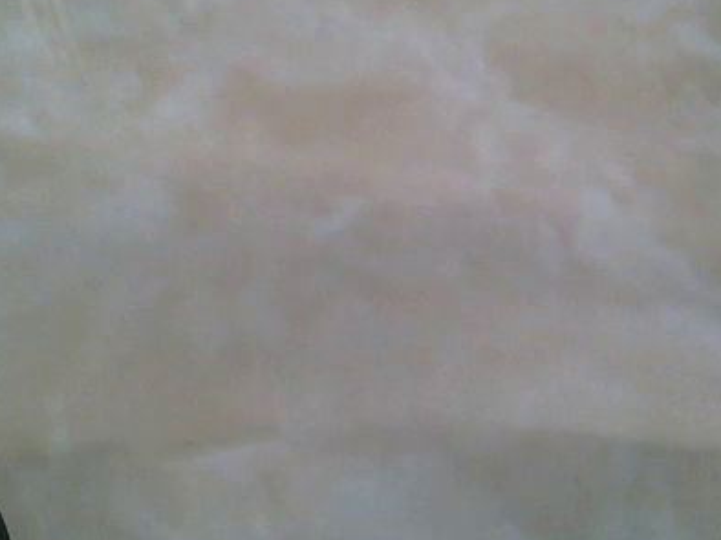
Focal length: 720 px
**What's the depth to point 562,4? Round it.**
24 centimetres

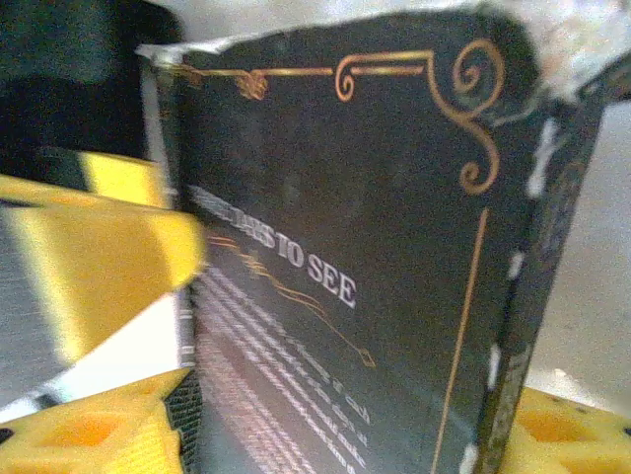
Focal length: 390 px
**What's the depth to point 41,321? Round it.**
8 centimetres

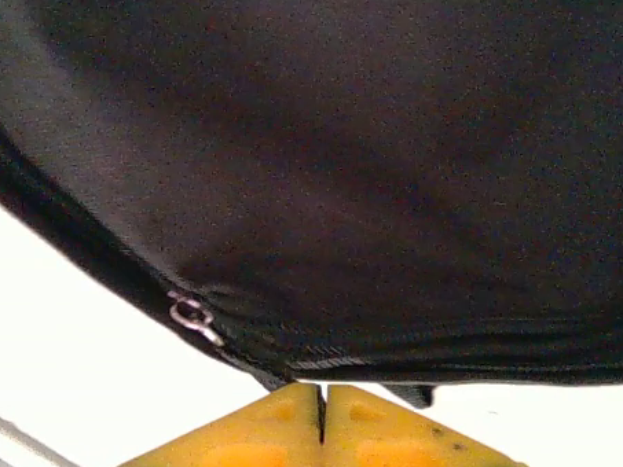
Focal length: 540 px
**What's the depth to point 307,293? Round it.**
16 centimetres

